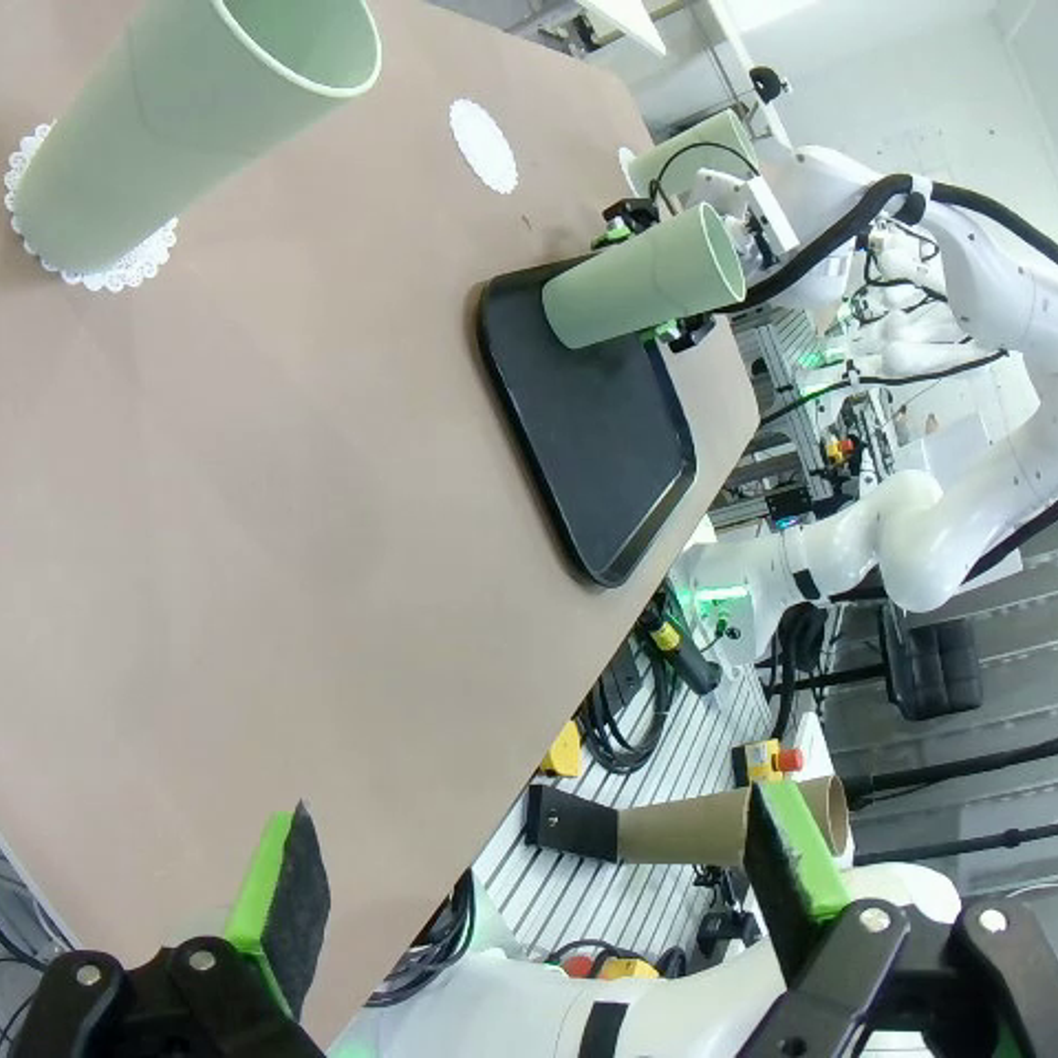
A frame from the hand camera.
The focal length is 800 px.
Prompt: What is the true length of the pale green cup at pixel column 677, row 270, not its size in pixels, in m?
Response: About 0.166 m

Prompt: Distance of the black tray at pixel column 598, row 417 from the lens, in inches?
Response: About 27.9 in

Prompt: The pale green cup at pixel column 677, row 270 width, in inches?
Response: About 2.9 in

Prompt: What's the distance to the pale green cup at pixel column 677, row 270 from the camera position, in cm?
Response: About 58.2 cm

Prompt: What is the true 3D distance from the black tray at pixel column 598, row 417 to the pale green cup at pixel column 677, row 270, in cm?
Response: About 16.7 cm

